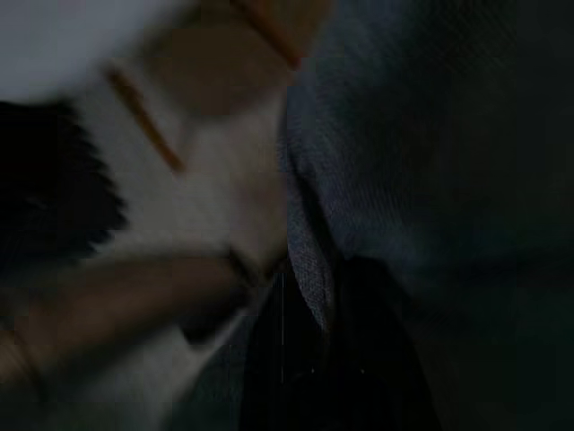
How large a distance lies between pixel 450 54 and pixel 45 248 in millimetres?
1005

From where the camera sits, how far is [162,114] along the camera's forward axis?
83.5 cm

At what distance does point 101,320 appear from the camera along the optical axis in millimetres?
253

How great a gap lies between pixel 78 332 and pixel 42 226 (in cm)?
76.0

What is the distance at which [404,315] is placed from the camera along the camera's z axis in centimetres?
8.5

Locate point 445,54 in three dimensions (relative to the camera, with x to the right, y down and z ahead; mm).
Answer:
(27, -27, 63)

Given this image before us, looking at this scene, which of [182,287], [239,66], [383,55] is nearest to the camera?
[383,55]

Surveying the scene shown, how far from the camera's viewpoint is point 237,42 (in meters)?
0.826

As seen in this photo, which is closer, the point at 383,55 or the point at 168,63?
the point at 383,55

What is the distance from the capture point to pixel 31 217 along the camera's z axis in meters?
0.860

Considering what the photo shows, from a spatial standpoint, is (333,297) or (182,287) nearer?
(333,297)

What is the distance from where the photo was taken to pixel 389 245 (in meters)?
0.078

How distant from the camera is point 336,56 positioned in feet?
0.218

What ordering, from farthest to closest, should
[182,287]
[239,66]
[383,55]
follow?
[239,66] > [182,287] > [383,55]

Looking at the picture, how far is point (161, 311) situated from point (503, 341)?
26.2 cm

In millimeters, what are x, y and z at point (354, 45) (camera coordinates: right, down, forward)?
(12, -30, 65)

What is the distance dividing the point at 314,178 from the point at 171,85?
86.4 centimetres

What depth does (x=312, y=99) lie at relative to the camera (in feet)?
0.231

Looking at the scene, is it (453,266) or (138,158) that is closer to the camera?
(453,266)

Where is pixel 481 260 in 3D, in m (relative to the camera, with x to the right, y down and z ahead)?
(0.043, 0.011, 0.080)

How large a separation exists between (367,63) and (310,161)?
0.066 ft

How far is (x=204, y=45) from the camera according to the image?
0.838 metres
